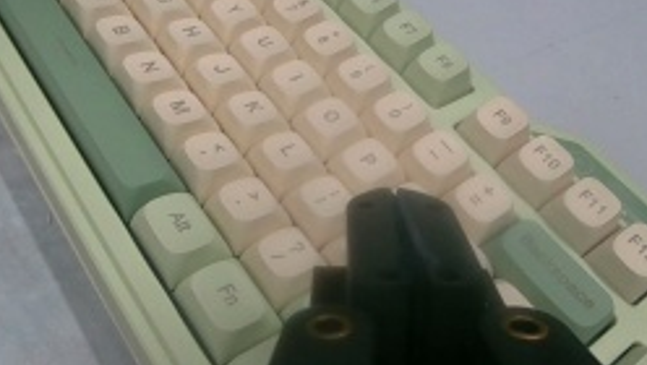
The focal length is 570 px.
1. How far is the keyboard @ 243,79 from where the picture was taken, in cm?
17.9cm
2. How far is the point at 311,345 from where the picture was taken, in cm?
6.9cm
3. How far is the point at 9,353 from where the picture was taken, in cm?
14.3cm
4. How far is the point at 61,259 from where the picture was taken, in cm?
16.2cm
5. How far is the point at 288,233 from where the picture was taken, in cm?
14.5cm
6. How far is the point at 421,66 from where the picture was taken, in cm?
18.9cm
